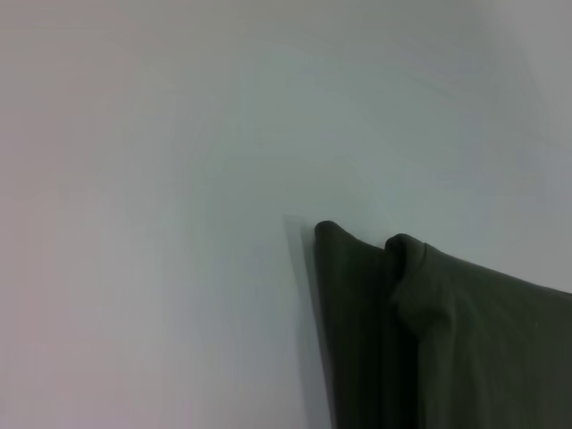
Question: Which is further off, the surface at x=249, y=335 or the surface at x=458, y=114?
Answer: the surface at x=458, y=114

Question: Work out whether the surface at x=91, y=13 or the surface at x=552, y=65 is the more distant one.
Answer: the surface at x=552, y=65

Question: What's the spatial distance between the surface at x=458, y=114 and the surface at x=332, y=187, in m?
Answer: 0.176 metres

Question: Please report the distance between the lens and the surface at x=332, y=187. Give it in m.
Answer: 0.283 metres

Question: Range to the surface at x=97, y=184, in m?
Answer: 0.213 metres

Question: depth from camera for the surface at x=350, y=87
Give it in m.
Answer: 0.348 metres

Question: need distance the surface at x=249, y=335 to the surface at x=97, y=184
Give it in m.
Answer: 0.084 metres

